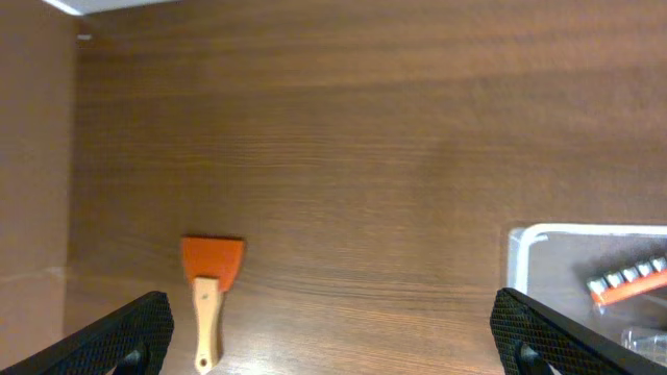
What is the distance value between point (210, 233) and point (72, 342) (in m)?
0.430

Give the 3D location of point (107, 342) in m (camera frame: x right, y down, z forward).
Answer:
(-0.047, 0.032, 0.069)

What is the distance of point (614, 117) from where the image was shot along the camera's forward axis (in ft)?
1.150

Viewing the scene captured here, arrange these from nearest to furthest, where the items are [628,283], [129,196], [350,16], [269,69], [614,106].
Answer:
[628,283] → [614,106] → [350,16] → [269,69] → [129,196]

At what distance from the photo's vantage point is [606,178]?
350 mm

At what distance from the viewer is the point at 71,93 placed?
1.803ft

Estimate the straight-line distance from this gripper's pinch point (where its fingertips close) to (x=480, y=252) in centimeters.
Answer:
33.1

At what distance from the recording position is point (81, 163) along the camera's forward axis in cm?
54.5

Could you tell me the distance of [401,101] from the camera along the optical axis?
16.16 inches

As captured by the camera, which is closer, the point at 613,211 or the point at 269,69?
the point at 613,211

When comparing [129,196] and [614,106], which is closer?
[614,106]

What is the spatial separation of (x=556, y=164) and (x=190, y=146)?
0.467 m

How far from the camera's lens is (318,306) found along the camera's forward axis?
1.404ft

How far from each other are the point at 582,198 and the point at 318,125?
1.013 feet

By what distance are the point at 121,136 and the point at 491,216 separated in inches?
21.28

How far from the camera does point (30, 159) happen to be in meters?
0.504

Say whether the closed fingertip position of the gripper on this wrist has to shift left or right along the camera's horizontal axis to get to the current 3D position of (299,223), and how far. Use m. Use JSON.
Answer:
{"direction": "left", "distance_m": 0.044}

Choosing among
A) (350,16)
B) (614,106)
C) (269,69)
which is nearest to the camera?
(614,106)

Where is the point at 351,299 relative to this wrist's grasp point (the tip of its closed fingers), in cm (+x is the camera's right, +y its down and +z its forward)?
(2.2, 10.3, 32.1)

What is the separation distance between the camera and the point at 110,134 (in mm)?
530

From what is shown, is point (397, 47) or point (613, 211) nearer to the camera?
point (613, 211)

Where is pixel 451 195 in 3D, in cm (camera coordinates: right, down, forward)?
(13.5, 0.8, 39.0)

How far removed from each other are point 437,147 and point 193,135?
13.33 inches

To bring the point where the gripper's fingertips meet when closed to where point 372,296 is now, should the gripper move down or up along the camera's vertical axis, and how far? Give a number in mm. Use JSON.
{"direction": "down", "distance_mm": 97}

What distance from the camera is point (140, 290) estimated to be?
504 millimetres

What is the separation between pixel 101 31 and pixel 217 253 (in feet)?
1.361

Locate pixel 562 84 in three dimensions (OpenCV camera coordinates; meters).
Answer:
(0.248, -0.113, 0.365)
